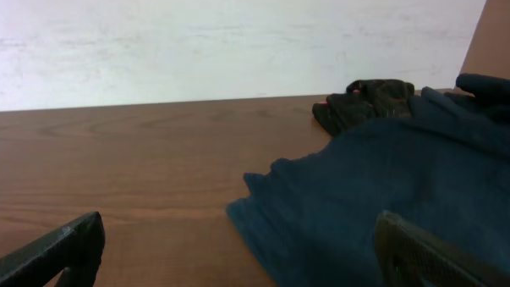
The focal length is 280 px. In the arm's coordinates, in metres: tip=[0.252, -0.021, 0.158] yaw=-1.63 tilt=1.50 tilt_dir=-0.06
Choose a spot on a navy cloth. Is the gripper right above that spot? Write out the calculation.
Navy cloth: pixel (375, 203)
Going straight down, the gripper lands: below the picture
Gap right in the picture ≈ 0.144 m
Gap up in the picture ≈ 0.165 m
Picture right, in the arm's axes = (cos(yaw), sin(yaw)) = (cos(-1.63), sin(-1.63)) = (-0.059, -0.998)
Picture up, in the arm's axes = (-sin(yaw), cos(yaw)) = (0.998, -0.059)
Move = gap right × picture right + gap up × picture up = 0.144 × (-0.059, -0.998) + 0.165 × (0.998, -0.059) = (0.156, -0.153) m
Goal = tip + move = (0.252, -0.021) + (0.156, -0.153) = (0.408, -0.174) m
Distance to move = √(0.156² + (-0.153)²) = 0.219 m
Lined up (within 0.02 m)? 0.219 ≥ 0.02, so no
